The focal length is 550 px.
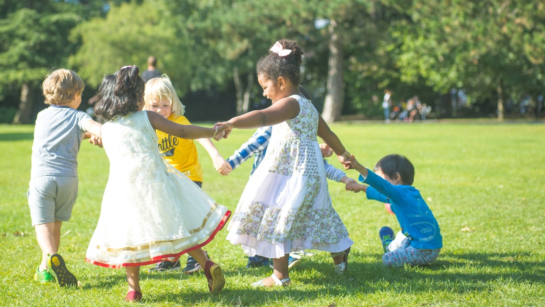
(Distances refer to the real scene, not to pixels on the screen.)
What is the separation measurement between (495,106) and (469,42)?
16.9 m

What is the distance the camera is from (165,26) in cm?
3152

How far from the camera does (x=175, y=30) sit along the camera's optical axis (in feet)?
107

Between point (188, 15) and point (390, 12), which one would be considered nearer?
point (390, 12)

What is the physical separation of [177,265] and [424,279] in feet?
6.48

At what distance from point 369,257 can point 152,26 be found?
90.9 feet

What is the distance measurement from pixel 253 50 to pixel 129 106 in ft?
90.3

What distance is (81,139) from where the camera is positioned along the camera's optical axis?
4174 millimetres

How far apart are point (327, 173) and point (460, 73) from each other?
26.1 meters

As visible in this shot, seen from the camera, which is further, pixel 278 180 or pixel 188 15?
pixel 188 15

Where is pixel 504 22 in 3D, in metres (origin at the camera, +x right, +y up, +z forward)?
(8.01, 4.50, 18.98)

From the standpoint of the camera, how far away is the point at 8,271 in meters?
4.40

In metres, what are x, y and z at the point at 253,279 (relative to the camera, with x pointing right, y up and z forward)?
(-0.14, -0.93, 4.14)

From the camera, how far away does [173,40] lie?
1201 inches

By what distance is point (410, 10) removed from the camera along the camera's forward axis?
22.7 metres

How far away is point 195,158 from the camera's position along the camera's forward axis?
459cm

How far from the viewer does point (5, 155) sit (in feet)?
45.2

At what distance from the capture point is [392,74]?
33.0m

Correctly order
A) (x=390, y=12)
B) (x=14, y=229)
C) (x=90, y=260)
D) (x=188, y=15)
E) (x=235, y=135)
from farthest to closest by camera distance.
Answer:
(x=188, y=15) > (x=390, y=12) > (x=235, y=135) > (x=14, y=229) > (x=90, y=260)

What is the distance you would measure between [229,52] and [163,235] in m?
25.6

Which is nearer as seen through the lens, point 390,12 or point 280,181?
point 280,181

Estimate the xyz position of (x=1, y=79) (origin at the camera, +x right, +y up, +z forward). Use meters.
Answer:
(-15.33, 4.19, 31.40)

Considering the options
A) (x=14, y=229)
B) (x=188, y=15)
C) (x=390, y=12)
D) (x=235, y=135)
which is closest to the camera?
(x=14, y=229)
